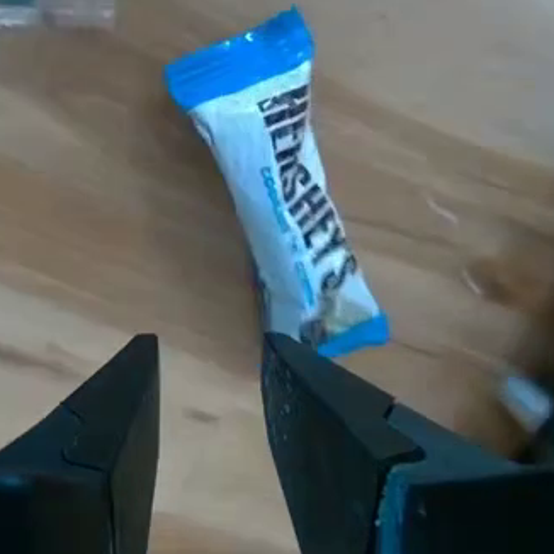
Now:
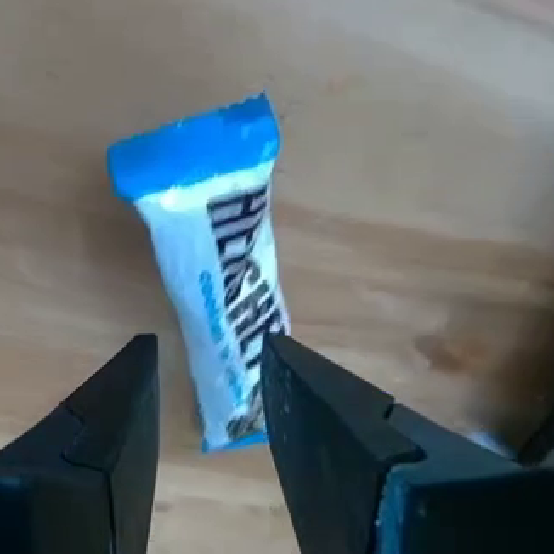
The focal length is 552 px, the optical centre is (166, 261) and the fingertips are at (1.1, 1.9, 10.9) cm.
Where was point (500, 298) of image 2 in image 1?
[551, 230]
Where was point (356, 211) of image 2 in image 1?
[430, 117]
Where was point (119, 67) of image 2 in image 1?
out of view
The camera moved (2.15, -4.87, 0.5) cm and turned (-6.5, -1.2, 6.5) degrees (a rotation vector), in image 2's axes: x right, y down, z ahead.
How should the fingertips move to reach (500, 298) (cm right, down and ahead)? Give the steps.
Same point in image 1: (551, 230)
Lens distortion: small
Corrected for the turn = (551, 230) rotated by (6.5, 1.2, -6.5) degrees = (566, 120)
Parallax in y = 120 − 298 = -178 px
Pixels from centre = 120 − 261 = -141 px
Depth = (focal length × move down − pixels from centre × move ahead) ÷ parallax = (552 × (-4.87) − (-141) × 0.5) ÷ (-178) = (-2688.24 − (-70.5)) ÷ (-178) = -2617.74 ÷ (-178) = 14.7 cm
Right of the camera = (x − centre x) × depth ÷ focal length = (500 − 166) × 14.7 ÷ 552 = 8.9 cm
Down from the camera = (y − centre y) × depth ÷ focal length = (298 − 261) × 14.7 ÷ 552 = 1.0 cm
Offset = (right, down, depth) − fingertips = (8.9, 1.0, 14.7) − (1.1, 1.9, 10.9) = (7.8, -0.9, 3.8) cm
Between the fingers? no
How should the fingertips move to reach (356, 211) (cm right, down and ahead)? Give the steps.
Same point in image 1: (430, 117)
Lens distortion: small
Corrected for the turn = (430, 117) rotated by (6.5, 1.2, -6.5) degrees = (433, 14)
Parallax in y = 14 − 211 = -197 px
Pixels from centre = 14 − 261 = -247 px
Depth = (focal length × move down − pixels from centre × move ahead) ÷ parallax = (552 × (-4.87) − (-247) × 0.5) ÷ (-197) = (-2688.24 − (-123.5)) ÷ (-197) = -2564.74 ÷ (-197) = 13.0 cm
Right of the camera = (x − centre x) × depth ÷ focal length = (356 − 166) × 13.0 ÷ 552 = 4.5 cm
Down from the camera = (y − centre y) × depth ÷ focal length = (211 − 261) × 13.0 ÷ 552 = -1.2 cm
Offset = (right, down, depth) − fingertips = (4.5, -1.2, 13.0) − (1.1, 1.9, 10.9) = (3.4, -3.1, 2.1) cm
Between the fingers? no
